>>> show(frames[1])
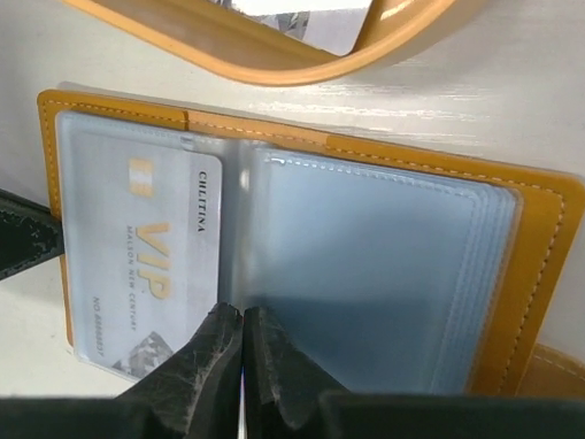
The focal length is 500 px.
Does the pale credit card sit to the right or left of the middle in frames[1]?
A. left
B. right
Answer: A.
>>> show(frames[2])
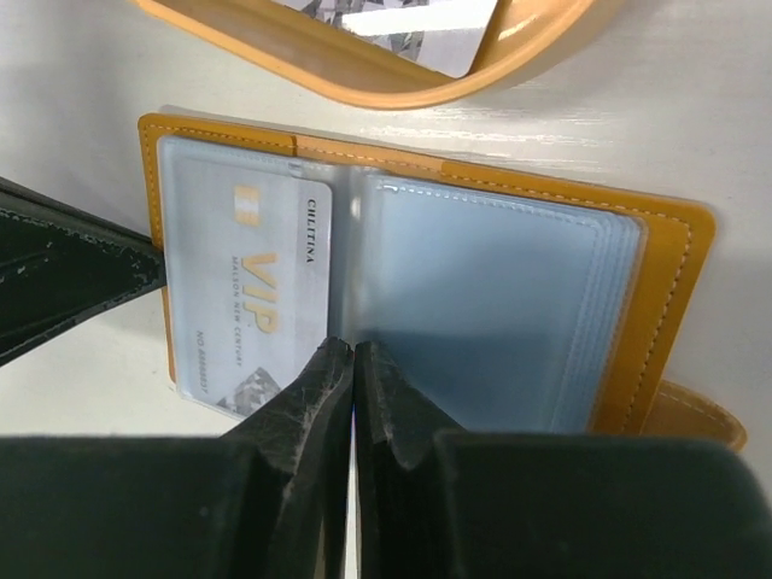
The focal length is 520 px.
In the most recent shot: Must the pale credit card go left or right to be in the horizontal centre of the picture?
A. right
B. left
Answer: A.
